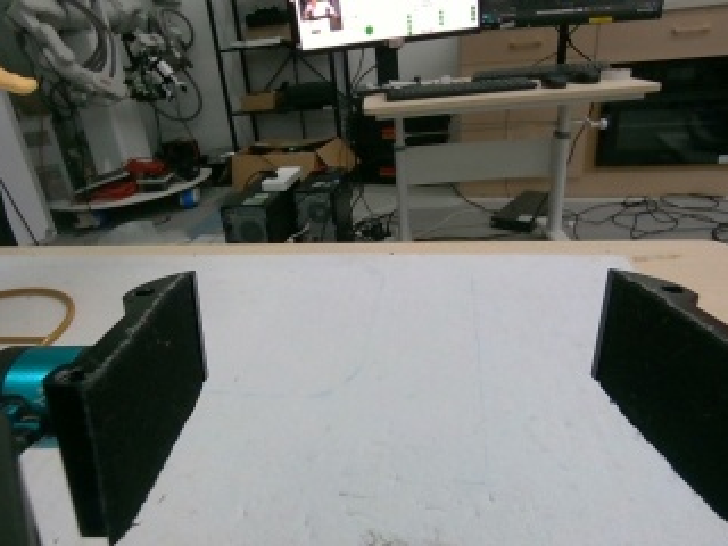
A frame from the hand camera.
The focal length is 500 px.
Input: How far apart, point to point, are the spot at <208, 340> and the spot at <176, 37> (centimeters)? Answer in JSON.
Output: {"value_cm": 323.0}
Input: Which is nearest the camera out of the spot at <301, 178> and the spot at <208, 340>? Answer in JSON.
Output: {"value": "spot at <208, 340>"}
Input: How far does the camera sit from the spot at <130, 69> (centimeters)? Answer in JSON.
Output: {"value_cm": 278.0}
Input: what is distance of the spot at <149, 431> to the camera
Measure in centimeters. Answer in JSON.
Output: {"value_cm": 7.8}
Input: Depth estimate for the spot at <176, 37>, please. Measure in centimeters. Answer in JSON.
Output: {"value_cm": 300.8}
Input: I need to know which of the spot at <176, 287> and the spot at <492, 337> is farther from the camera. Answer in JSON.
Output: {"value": "spot at <492, 337>"}
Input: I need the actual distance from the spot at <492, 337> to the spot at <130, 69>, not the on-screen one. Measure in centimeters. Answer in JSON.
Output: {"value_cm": 308.6}
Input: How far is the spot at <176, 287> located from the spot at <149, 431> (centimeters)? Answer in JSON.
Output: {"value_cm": 2.5}
